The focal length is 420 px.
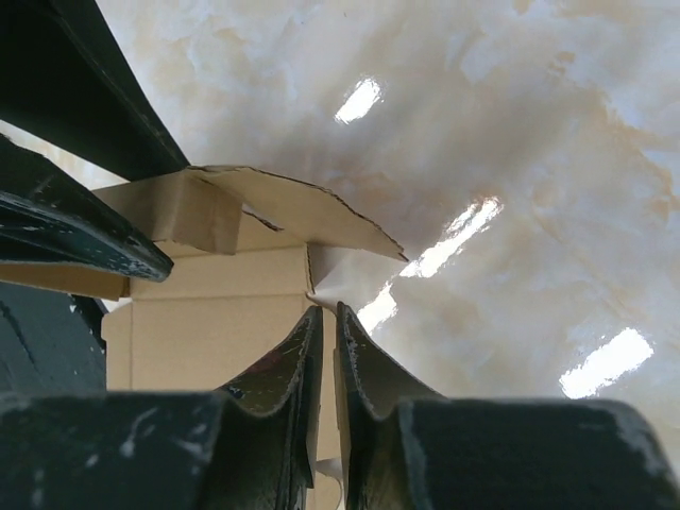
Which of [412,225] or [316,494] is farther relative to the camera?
[316,494]

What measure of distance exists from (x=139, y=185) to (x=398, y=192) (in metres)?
0.10

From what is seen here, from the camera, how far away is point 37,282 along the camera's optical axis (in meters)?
0.20

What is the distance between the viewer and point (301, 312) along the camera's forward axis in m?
0.21

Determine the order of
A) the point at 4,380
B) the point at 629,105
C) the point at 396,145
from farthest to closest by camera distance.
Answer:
the point at 4,380 > the point at 396,145 > the point at 629,105

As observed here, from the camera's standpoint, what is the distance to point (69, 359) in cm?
28.1

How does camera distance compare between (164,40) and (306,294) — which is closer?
(306,294)

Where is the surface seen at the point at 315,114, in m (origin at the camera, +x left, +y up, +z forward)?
(0.012, 0.069, 0.198)

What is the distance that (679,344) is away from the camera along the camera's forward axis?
145 mm

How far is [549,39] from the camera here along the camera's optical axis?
156mm

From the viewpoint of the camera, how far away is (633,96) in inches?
5.75

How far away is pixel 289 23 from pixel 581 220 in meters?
0.16

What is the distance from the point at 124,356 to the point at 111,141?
0.16 meters

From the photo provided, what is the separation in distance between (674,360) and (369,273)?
118mm

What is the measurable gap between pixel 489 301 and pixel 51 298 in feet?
0.94

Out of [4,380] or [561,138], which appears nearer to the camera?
[561,138]

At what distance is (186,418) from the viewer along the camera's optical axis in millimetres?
33

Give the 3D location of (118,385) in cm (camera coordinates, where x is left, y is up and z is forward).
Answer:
(13.9, -7.9, 25.9)

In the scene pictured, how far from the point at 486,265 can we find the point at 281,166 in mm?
108

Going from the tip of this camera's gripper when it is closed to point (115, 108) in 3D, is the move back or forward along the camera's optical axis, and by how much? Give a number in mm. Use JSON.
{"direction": "back", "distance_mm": 27}

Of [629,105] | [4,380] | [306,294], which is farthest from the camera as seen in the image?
[4,380]

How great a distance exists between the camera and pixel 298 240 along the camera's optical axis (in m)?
0.20

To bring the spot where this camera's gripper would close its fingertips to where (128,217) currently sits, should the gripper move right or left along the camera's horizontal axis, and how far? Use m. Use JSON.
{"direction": "left", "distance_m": 0.068}

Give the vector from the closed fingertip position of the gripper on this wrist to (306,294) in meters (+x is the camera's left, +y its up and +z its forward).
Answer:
(0.013, 0.002, 0.056)

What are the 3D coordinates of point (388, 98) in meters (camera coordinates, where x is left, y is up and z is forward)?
(-0.021, 0.071, 0.183)

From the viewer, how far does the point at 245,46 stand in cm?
21.3

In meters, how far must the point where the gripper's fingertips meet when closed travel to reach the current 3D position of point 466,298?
0.06
